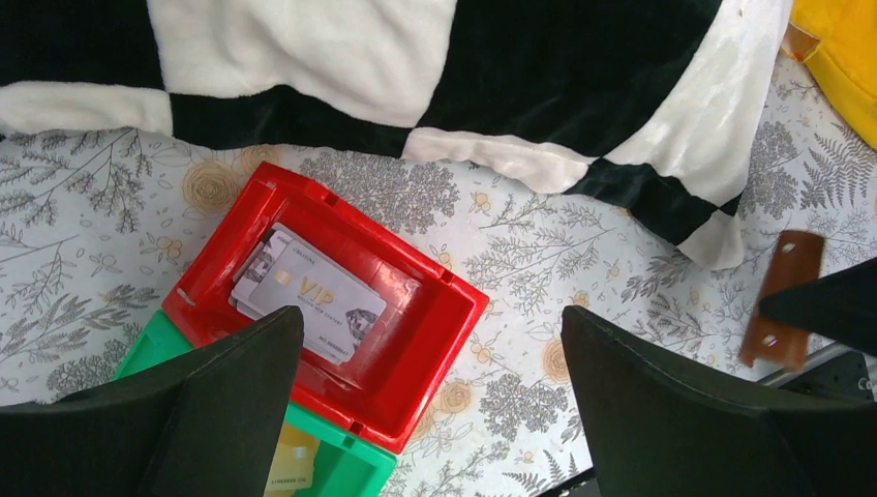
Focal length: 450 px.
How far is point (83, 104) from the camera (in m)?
0.24
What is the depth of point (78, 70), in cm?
21.9
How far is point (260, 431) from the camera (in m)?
0.11
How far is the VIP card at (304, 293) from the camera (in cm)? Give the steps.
Actual span ≈ 8.5 cm
Opposite edges: (270, 269), (365, 336)
Span in pixels = √((365 − 270)² + (336 − 269)²) = 116 px
Distance = focal length × actual span / span in pixels = 450 × 8.5 / 116 = 33.0 cm
